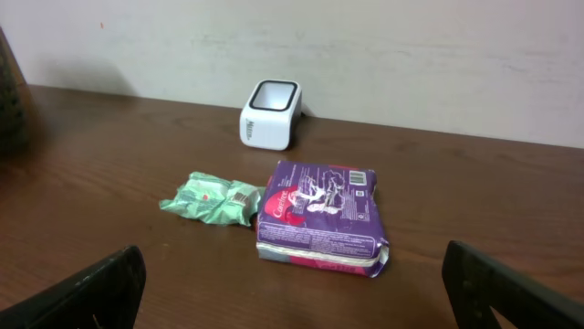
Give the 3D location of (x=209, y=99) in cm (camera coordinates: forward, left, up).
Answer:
(68.6, 18.5, 14.8)

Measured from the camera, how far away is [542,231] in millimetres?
334

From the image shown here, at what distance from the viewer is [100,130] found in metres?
0.58

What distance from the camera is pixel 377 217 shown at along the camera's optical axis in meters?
0.28

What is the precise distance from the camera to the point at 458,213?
1.192 ft

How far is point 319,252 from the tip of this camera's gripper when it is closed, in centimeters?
19.1

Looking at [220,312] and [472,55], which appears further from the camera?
[472,55]

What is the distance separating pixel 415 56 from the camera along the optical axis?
0.51 meters

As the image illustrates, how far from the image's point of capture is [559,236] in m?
0.33

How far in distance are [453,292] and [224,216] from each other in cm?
27.3

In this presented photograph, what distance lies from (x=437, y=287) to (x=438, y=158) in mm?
257

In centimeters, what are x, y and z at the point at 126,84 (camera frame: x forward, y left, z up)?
(74.3, 41.2, 19.9)

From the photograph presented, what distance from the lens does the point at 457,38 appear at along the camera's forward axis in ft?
1.56

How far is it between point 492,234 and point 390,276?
14.3cm

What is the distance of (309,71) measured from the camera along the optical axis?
580 mm

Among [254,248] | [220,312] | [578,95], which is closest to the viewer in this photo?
[220,312]

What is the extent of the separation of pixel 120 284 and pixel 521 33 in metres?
0.59

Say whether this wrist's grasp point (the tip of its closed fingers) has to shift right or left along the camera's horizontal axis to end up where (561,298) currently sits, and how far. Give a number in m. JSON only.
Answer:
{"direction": "right", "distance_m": 0.058}

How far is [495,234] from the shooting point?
33.2cm

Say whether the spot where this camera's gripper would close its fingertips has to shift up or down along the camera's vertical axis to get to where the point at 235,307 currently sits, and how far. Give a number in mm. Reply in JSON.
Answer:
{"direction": "down", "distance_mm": 92}

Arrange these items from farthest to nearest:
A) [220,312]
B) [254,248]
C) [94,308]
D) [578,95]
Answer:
1. [578,95]
2. [254,248]
3. [220,312]
4. [94,308]

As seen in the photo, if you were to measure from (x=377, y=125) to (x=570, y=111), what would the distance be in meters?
0.30

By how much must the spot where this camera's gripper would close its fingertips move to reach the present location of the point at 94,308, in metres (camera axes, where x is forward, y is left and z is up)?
(-0.023, 0.047, 0.000)

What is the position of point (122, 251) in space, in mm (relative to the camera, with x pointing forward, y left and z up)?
(85, 48, -26)

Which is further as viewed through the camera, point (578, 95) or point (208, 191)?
point (578, 95)

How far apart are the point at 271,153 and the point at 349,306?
0.29 m
